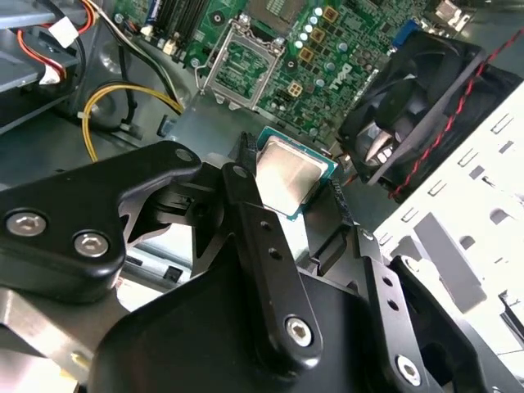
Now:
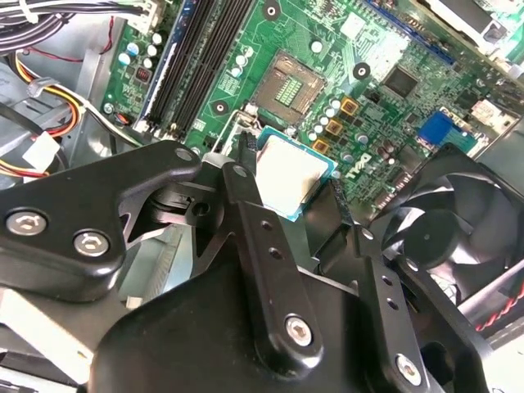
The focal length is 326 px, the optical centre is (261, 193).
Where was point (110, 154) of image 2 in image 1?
[118, 70]
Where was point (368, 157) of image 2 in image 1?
[349, 68]
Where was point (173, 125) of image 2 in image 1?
[176, 34]
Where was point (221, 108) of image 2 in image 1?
[218, 19]
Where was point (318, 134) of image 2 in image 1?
[303, 42]
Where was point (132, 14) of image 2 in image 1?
out of view
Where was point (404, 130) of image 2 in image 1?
[379, 40]
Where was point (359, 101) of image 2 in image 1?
[338, 10]
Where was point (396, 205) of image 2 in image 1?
[371, 96]
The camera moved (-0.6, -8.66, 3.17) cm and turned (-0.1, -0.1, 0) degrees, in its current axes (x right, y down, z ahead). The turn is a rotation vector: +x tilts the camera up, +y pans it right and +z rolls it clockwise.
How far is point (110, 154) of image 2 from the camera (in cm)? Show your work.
In image 1: (118, 70)
Lens distortion: small
Corrected for the turn = (118, 70) rotated by (0.1, 0.1, 0) degrees = (119, 69)
Parallax in y = 69 − 154 = -85 px
Pixels from centre = 69 − 193 = -124 px
Depth = (focal length × move down − pixels from centre × move ahead) / parallax = (326 × (-8.66) − (-124) × 3.17) / (-85) = (-2823.16 − (-393.08)) / (-85) = -2430.08 / (-85) = 28.6 cm
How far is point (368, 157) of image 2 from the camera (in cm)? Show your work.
In image 1: (349, 68)
Lens distortion: small
Corrected for the turn = (349, 68) rotated by (0.1, 0.1, 0) degrees = (350, 67)
Parallax in y = 67 − 157 = -90 px
Pixels from centre = 67 − 193 = -126 px
Depth = (focal length × move down − pixels from centre × move ahead) / parallax = (326 × (-8.66) − (-126) × 3.17) / (-90) = (-2823.16 − (-399.42)) / (-90) = -2423.74 / (-90) = 26.9 cm
